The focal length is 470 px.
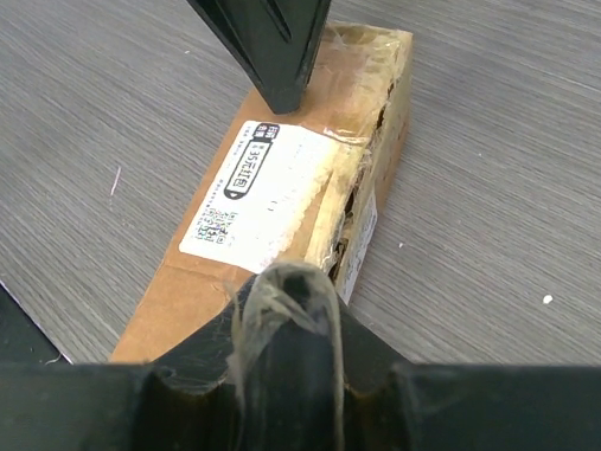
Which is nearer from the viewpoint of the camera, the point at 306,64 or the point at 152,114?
the point at 306,64

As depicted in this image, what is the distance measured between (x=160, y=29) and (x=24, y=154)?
0.498ft

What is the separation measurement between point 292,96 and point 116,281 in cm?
16.3

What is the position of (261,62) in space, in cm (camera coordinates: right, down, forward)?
(-1.7, -6.9, 19.9)

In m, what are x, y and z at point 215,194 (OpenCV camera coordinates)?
(-0.039, -0.014, 0.213)

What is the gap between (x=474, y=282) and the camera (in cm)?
24.9

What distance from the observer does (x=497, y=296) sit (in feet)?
0.798

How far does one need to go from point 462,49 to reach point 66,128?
30.1cm

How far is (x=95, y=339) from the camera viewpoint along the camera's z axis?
271 mm

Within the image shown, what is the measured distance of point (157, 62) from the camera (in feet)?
1.237

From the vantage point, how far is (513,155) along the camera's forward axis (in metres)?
0.281

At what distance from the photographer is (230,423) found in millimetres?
59

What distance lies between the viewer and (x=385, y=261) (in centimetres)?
26.3

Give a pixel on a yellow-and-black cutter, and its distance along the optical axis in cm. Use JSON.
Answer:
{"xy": [288, 359], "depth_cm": 7.0}

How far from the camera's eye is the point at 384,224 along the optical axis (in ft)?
0.900

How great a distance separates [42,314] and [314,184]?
0.653ft

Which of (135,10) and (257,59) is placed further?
(135,10)
